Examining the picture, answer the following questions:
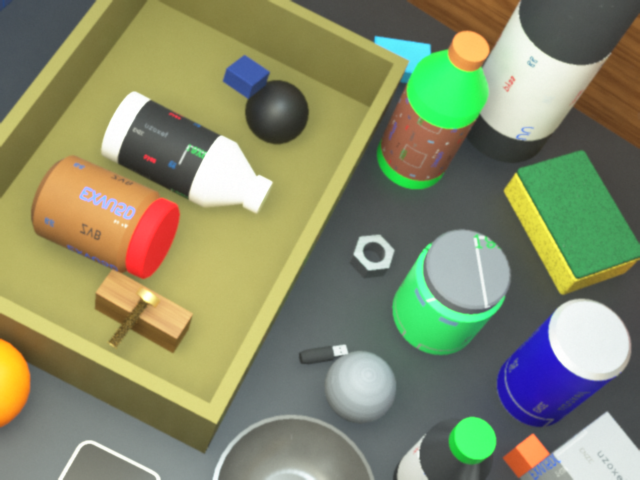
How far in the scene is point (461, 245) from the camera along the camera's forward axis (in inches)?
33.59

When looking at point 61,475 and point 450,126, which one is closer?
point 61,475

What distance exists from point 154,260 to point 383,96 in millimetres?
248

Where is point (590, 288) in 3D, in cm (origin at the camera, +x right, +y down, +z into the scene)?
(24.5, 4.4, 97.6)

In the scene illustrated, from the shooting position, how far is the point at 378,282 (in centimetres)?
93.3

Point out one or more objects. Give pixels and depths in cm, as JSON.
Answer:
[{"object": "bottle", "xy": [450, 452], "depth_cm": 76.1}, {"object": "nut", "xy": [376, 247], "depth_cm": 93.9}]

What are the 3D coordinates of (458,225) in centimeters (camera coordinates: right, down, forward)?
(12.6, -1.3, 97.8)

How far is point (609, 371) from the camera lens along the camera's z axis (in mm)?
799

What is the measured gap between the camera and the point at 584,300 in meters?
0.825

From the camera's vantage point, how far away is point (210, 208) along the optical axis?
0.929m

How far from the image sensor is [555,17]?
0.854 m

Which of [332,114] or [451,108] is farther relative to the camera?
[332,114]

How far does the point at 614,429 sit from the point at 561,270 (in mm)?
168

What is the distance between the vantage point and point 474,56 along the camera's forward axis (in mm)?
850

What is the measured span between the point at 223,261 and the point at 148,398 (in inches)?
6.43

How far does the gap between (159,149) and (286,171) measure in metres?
0.130

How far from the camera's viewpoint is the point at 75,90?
0.942m

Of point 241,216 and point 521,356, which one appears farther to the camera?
point 241,216
